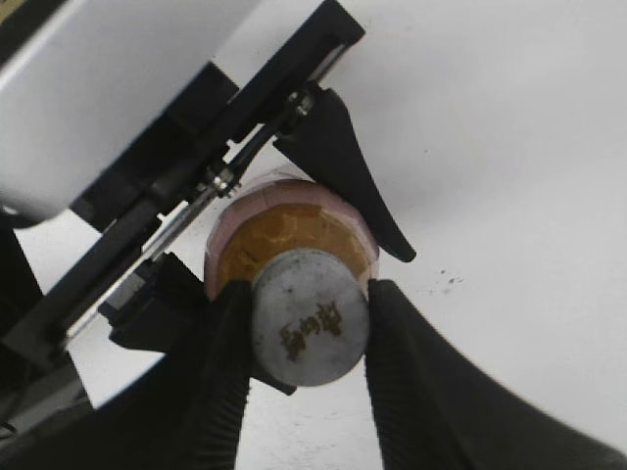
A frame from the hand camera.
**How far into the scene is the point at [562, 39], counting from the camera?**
32.9 centimetres

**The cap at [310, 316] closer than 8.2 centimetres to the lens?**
no

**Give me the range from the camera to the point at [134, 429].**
6.3 centimetres

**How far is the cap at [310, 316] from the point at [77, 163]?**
5.6 centimetres

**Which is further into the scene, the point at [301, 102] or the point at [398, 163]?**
the point at [398, 163]

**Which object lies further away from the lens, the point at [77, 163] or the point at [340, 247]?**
the point at [340, 247]

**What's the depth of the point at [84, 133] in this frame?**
8.0 centimetres

